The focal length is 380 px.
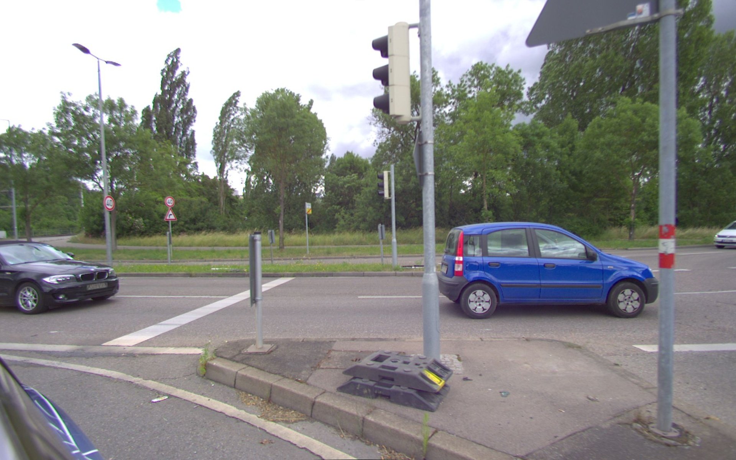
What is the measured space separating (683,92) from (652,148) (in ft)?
94.0

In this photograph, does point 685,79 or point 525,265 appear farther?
point 525,265

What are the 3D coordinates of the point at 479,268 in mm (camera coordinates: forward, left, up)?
(5982, -1836, -609)

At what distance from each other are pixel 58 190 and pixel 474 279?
33.6 m

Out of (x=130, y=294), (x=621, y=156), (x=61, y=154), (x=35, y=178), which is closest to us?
(x=130, y=294)

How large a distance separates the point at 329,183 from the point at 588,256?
41011mm

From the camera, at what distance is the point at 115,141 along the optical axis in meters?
23.2

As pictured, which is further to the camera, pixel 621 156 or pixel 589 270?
pixel 621 156

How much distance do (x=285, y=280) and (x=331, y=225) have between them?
3782 centimetres

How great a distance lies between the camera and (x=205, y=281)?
484 inches

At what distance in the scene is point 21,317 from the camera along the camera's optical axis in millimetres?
7182

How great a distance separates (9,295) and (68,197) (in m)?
28.4

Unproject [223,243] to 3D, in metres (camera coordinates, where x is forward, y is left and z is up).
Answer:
(30.90, 11.21, -1.19)

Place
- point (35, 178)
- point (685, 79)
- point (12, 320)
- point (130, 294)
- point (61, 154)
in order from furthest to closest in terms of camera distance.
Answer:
point (35, 178), point (61, 154), point (130, 294), point (12, 320), point (685, 79)

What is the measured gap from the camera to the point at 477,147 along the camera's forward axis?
842 inches

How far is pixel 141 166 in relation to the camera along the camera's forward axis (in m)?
26.1

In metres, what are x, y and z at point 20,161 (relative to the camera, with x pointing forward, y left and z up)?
(27.23, 24.31, 4.63)

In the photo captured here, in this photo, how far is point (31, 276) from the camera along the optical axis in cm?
743

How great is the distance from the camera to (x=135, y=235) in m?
37.9

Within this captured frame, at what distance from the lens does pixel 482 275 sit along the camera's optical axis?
598 centimetres

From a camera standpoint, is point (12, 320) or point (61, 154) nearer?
point (12, 320)

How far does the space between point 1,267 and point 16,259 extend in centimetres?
155

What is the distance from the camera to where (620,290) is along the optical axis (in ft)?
19.4
